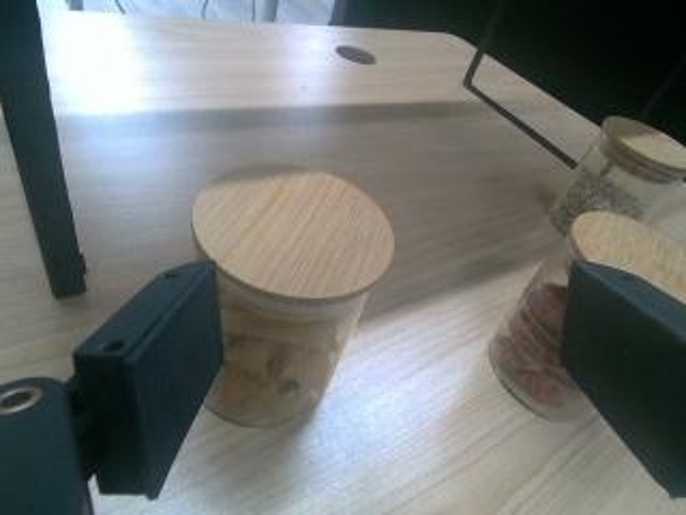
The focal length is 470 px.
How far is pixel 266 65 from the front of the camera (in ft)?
1.417

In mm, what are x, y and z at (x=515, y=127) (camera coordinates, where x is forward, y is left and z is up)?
(461, -173, 130)

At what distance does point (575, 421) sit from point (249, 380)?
14.5 centimetres

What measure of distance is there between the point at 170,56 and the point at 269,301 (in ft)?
1.152

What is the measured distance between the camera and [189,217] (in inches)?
9.63

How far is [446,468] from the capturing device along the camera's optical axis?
6.72 inches

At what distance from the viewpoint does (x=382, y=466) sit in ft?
0.543

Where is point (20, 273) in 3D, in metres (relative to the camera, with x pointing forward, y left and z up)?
(0.194, 0.133, -0.007)

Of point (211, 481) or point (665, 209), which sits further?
point (665, 209)

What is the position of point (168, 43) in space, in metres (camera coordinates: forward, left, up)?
(0.415, 0.155, 0.190)

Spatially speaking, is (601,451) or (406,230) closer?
(601,451)

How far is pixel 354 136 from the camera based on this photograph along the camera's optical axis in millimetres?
361

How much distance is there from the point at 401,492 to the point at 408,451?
16mm

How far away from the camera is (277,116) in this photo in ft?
1.168

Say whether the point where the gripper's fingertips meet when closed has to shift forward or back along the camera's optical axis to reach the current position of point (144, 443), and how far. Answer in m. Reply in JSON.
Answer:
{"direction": "back", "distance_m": 0.043}

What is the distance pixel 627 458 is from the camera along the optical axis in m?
0.193

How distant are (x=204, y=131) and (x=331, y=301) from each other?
0.230 meters

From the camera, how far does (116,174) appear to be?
25.8 cm

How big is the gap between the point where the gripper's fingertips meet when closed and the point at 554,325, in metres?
0.096

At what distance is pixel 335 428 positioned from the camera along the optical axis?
0.567ft

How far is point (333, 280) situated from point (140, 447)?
68mm

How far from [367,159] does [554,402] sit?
208 millimetres

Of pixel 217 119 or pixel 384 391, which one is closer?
pixel 384 391

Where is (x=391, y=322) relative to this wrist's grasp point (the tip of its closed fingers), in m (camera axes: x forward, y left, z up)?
(0.107, -0.011, -0.023)

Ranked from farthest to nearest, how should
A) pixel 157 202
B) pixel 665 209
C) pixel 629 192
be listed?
pixel 665 209
pixel 629 192
pixel 157 202

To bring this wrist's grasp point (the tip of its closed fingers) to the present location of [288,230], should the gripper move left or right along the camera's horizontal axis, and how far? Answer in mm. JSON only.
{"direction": "left", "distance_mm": 28}

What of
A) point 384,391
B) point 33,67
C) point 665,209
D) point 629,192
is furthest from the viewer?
point 665,209
